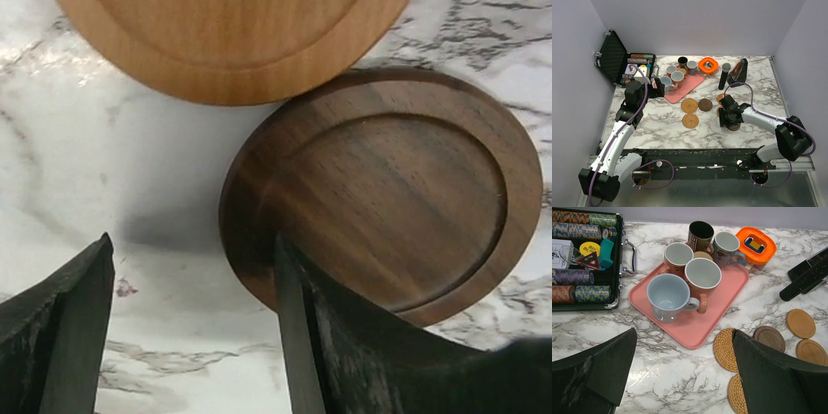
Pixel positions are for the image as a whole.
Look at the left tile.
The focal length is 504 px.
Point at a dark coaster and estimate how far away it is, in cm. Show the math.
Position in the image: (389, 189)
Opposite edges: (226, 177), (539, 210)
Span in pixels = sqrt((539 - 226)^2 + (210 - 177)^2) = 315 px
True span ≈ 8.6 cm
Distance = focal length * true span / span in pixels = 504 * 8.6 / 315 = 13.8 cm
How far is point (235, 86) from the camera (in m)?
0.126
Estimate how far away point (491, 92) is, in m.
0.130
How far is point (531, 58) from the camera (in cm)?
12.4
